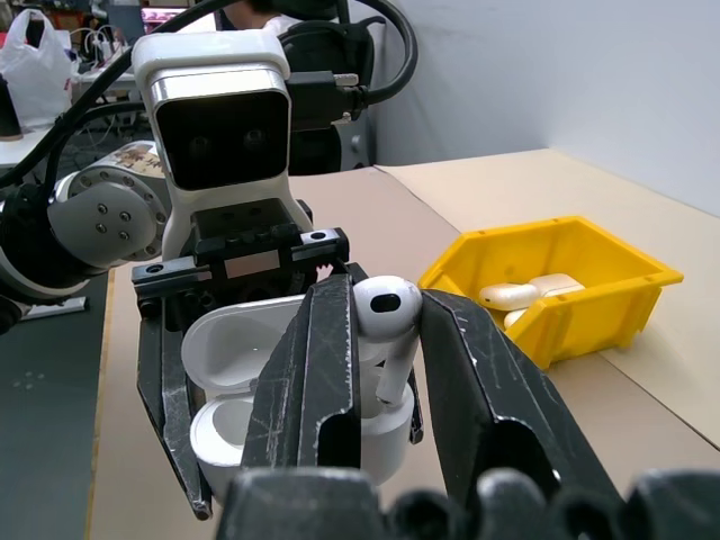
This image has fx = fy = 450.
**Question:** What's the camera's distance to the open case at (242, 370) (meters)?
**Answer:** ~0.125 meters.

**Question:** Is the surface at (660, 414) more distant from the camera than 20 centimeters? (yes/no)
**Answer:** Yes.

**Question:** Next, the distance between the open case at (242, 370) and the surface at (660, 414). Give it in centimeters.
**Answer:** ~32.6 centimeters.

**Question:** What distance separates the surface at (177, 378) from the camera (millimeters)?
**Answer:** ~125 millimeters.

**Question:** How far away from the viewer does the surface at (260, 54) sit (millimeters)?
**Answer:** ~128 millimeters.

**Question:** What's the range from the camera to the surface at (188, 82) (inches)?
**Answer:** ~4.7 inches.

